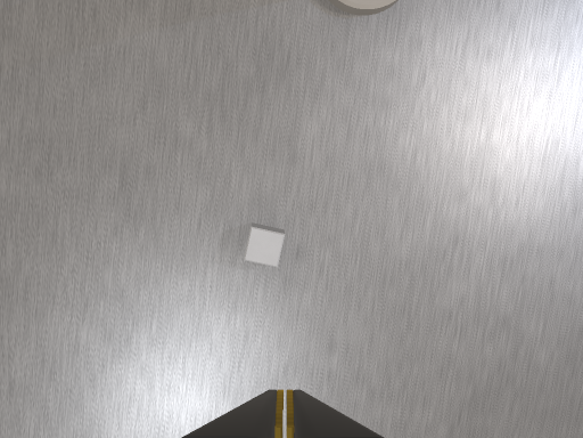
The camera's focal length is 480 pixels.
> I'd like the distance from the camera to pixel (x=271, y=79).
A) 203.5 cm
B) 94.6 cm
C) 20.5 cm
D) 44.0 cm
D) 44.0 cm
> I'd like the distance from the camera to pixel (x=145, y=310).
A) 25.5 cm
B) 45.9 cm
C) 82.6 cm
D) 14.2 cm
B) 45.9 cm
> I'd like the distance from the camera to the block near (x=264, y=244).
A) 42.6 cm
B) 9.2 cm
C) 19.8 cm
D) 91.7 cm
A) 42.6 cm
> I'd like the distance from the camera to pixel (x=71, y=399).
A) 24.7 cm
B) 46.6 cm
B) 46.6 cm
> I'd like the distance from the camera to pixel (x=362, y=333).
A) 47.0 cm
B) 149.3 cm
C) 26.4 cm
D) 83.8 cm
A) 47.0 cm
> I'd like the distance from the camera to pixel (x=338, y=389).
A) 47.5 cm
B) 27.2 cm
A) 47.5 cm
